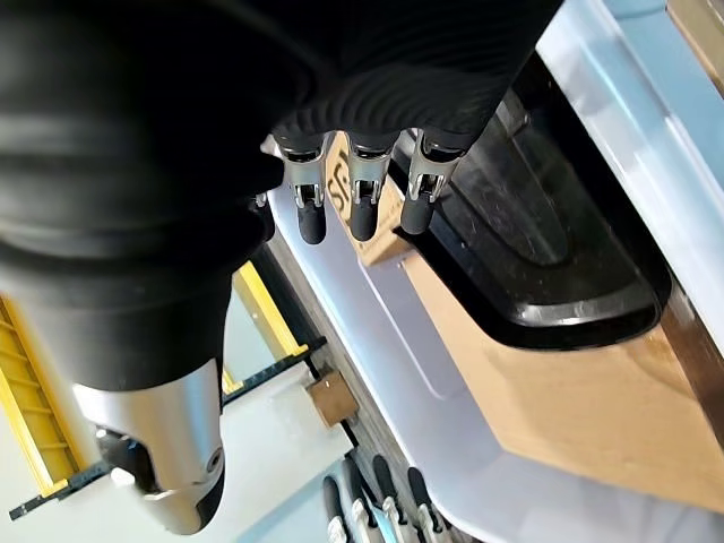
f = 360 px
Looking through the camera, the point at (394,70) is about 6.5 cm away.
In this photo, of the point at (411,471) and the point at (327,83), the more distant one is the point at (411,471).
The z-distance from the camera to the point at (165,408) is 6.4 cm.
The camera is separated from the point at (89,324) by 5.3 cm.
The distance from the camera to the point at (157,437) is 6.6 cm.
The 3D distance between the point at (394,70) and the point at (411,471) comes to 26.7 cm.
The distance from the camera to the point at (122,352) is 5.6 cm.
